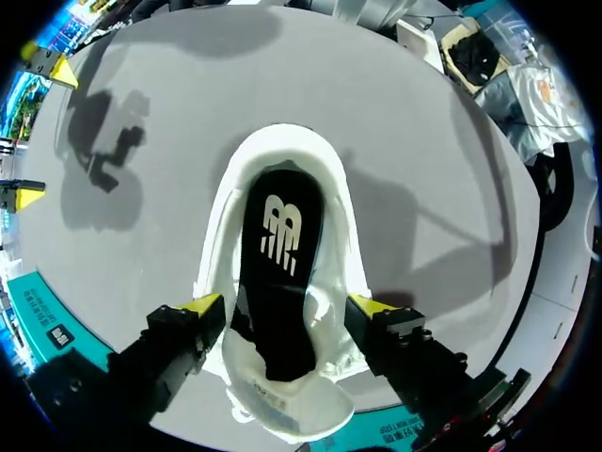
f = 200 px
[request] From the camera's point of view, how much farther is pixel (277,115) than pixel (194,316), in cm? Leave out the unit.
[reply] 11.3
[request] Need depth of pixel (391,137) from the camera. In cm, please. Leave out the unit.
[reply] 18.9
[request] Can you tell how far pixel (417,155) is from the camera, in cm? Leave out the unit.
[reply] 19.4
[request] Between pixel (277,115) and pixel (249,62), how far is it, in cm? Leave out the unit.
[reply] 8.5
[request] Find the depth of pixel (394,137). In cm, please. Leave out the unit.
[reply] 19.0
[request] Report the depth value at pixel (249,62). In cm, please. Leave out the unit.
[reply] 16.9
